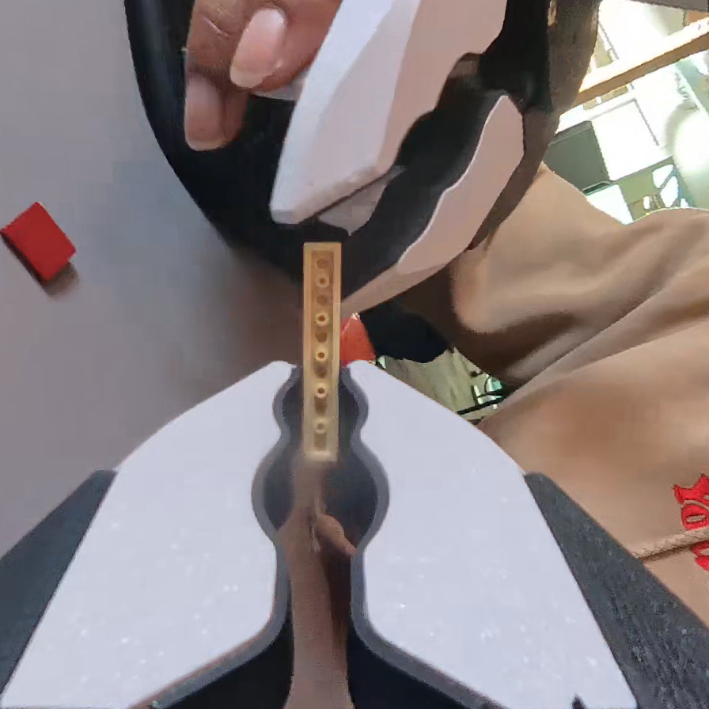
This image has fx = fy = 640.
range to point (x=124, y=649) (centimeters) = 6.5
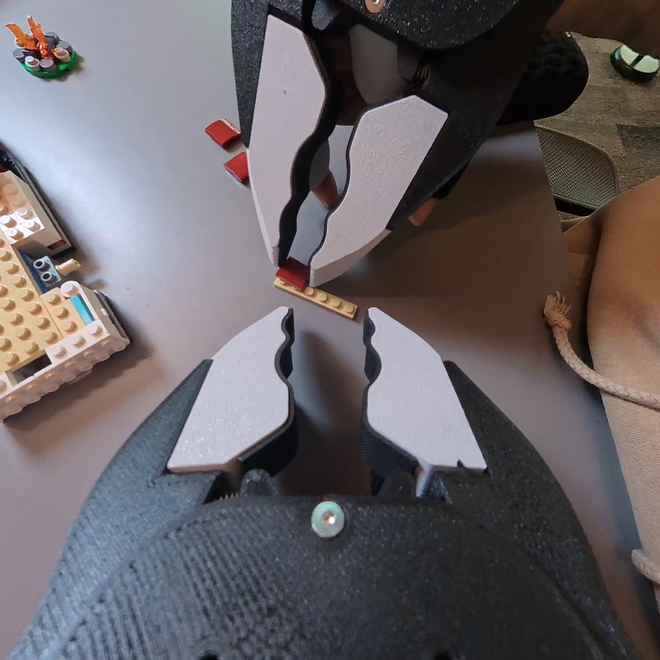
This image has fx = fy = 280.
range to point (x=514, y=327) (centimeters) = 16.5
